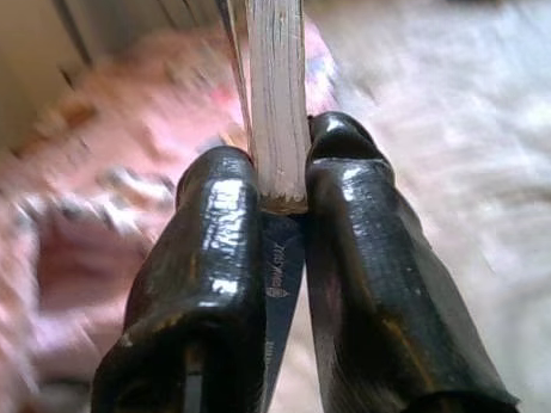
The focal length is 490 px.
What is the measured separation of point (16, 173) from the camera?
0.832 metres

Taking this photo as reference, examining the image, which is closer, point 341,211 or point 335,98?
point 341,211

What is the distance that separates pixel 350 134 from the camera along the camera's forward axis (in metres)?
0.081

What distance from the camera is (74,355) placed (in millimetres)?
349

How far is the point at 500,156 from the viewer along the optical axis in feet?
1.654

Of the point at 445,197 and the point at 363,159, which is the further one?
the point at 445,197

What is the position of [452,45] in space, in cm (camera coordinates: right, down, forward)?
(29.6, -26.9, 81.5)

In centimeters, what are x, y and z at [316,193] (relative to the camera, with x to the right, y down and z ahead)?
(0.6, -0.2, 7.4)

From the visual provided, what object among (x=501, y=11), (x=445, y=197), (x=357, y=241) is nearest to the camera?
(x=357, y=241)

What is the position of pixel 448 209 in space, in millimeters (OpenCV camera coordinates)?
(161, 3, 450)

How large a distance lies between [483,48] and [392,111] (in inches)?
9.00

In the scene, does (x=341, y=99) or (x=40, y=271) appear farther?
(x=341, y=99)

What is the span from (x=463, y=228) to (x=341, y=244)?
390mm

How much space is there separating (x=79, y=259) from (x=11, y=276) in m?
0.073

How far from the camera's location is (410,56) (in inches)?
32.72

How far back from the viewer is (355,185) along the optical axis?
0.071m

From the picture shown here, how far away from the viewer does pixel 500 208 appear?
16.98 inches

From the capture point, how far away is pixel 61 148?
0.870 m

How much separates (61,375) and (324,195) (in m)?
0.342

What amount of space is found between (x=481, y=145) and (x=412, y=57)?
34.2 centimetres

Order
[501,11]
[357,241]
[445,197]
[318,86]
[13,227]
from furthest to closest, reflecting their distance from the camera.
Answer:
[501,11] → [318,86] → [445,197] → [13,227] → [357,241]

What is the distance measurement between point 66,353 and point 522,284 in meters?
0.341

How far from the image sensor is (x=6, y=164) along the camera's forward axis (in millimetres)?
887
